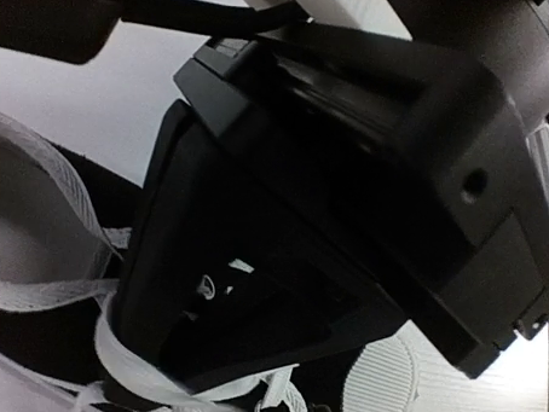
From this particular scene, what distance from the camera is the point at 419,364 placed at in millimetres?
225

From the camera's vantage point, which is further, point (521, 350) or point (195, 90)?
point (521, 350)

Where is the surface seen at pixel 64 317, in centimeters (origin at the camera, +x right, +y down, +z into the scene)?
(-8.6, 4.4, 14.9)

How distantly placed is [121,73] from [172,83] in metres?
0.03

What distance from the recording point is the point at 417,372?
222mm

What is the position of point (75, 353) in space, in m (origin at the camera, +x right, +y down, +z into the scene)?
(-0.082, 0.059, 0.148)

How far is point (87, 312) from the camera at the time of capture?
15.4 centimetres

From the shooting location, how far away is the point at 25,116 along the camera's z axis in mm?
183

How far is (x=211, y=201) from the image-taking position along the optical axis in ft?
0.21

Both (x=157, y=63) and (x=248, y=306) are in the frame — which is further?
(x=157, y=63)

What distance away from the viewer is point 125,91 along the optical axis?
0.21 meters

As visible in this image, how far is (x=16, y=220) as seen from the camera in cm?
16.0

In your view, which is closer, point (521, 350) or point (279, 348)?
point (279, 348)

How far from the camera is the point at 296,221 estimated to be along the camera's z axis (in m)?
0.07

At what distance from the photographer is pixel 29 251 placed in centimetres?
15.9

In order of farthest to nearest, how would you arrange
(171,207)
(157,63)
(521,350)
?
1. (521,350)
2. (157,63)
3. (171,207)

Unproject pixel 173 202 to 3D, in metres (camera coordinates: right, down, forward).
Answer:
(-0.016, -0.001, 0.066)

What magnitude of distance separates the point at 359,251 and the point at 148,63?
0.640ft

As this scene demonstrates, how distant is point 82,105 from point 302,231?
0.17 metres

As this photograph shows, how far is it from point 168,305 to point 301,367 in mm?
111

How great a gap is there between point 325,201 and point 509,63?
44 millimetres

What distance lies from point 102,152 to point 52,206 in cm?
4.0

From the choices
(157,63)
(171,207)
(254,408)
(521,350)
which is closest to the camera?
(171,207)
